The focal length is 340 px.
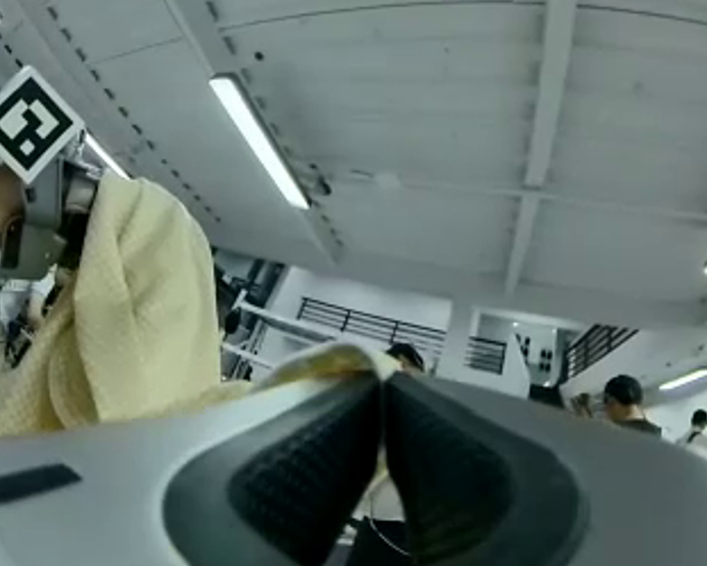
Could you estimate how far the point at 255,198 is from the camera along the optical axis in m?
3.664

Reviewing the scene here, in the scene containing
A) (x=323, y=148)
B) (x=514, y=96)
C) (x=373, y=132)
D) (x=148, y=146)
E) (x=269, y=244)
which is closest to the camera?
(x=514, y=96)

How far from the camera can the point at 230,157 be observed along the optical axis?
3066 millimetres

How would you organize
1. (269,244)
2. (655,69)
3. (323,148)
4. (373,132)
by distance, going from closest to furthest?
(655,69) < (373,132) < (323,148) < (269,244)

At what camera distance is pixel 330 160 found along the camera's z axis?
8.417 ft

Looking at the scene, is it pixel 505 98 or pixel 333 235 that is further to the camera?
pixel 333 235

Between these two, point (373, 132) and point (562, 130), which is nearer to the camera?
point (562, 130)

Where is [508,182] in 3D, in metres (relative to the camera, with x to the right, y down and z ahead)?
(1.044, -0.649, 2.089)

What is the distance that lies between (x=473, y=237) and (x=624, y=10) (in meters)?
2.126

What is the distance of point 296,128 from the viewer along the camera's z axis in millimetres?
2358

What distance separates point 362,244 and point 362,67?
220.5 centimetres

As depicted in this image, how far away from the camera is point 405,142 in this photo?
6.866ft

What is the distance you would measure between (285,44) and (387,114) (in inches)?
29.92

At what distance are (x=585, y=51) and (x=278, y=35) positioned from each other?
1655 millimetres

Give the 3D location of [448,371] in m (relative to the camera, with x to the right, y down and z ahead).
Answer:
(0.866, 0.843, 3.142)

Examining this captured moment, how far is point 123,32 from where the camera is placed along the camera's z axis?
6.426 ft

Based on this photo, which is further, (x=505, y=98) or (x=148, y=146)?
(x=148, y=146)

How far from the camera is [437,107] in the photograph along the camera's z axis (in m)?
1.748

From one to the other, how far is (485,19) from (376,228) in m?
2.263

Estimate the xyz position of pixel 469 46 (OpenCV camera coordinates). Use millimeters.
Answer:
(547, -1118, 1319)

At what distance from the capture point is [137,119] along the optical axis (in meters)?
3.028

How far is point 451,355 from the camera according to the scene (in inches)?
125.87

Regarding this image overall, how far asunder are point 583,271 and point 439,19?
2.536 metres
